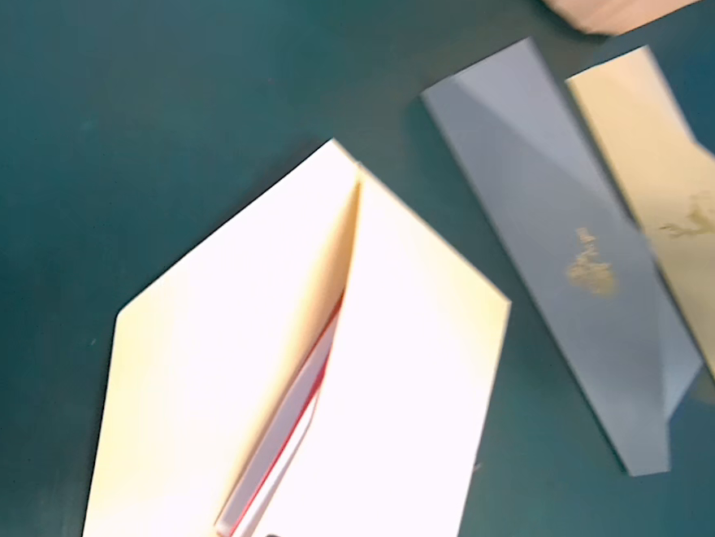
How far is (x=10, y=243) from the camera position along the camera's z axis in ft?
0.51

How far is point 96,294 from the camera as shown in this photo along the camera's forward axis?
16.9cm

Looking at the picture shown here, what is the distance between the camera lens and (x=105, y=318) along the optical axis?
170mm

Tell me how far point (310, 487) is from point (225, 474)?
35mm

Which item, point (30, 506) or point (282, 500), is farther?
point (282, 500)

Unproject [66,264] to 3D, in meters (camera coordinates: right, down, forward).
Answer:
(-0.096, -0.001, 0.165)

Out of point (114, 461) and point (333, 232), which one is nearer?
point (114, 461)

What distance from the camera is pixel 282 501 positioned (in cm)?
20.0

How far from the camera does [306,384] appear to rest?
0.21 metres

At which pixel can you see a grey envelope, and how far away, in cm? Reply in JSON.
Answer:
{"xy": [557, 255], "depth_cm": 31.7}

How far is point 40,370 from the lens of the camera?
155 millimetres

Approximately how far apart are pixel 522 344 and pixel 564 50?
7.36 inches

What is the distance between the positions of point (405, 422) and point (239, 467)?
7.8 centimetres

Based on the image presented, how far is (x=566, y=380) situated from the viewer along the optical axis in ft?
1.01

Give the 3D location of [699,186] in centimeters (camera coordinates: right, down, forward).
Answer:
(19.7, -4.8, 37.9)

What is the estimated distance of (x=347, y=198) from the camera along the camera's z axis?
0.797ft

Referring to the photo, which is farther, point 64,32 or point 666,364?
point 666,364

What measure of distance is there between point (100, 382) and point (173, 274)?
43mm

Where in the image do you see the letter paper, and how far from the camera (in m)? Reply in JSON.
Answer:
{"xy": [286, 441], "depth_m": 0.204}
